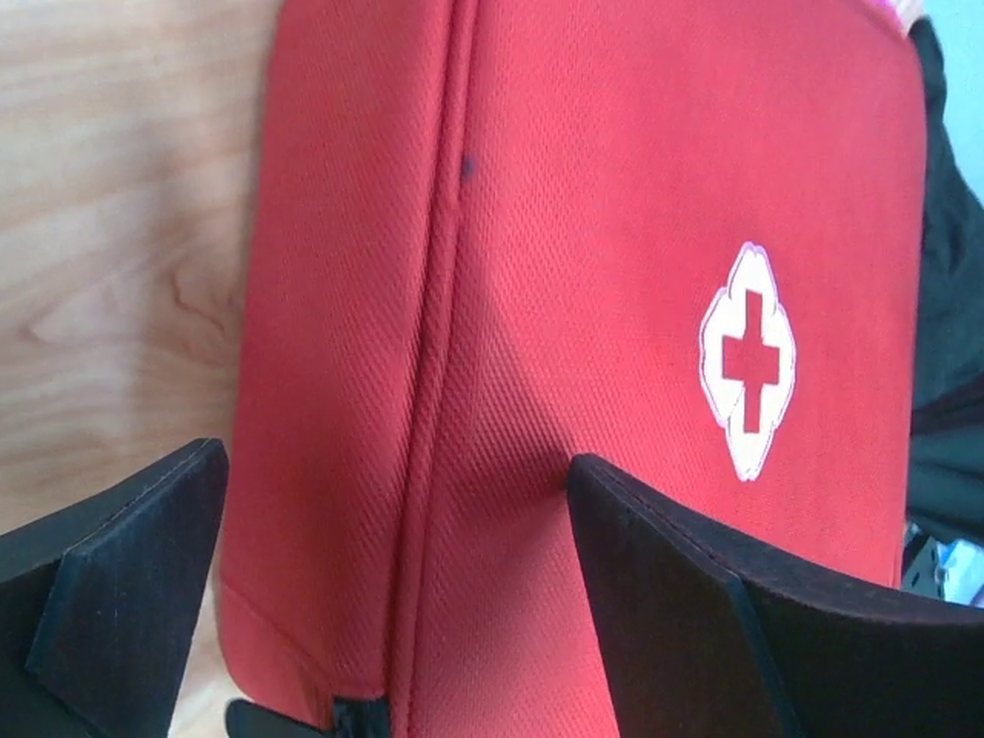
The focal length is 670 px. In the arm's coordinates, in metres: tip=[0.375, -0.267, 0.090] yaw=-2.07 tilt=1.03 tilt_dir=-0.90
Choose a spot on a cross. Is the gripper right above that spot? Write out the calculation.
Cross: pixel (749, 357)
Spot straight below the gripper: (393, 458)
Gap right in the image ≈ 0.106 m
Gap up in the image ≈ 0.027 m
Image right, in the arm's axes = (cos(yaw), sin(yaw)) = (cos(-2.07), sin(-2.07)) = (-0.479, -0.878)
Image up, in the arm's axes = (-sin(yaw), cos(yaw)) = (0.878, -0.479)
Move = gap right × image right + gap up × image up = 0.106 × (-0.479, -0.878) + 0.027 × (0.878, -0.479) = (-0.027, -0.106) m
Goal = tip + move = (0.375, -0.267) + (-0.027, -0.106) = (0.348, -0.373) m
Distance to move = √((-0.027)² + (-0.106)²) = 0.109 m
Lined up (within 0.02 m)? 0.109 ≥ 0.02, so no
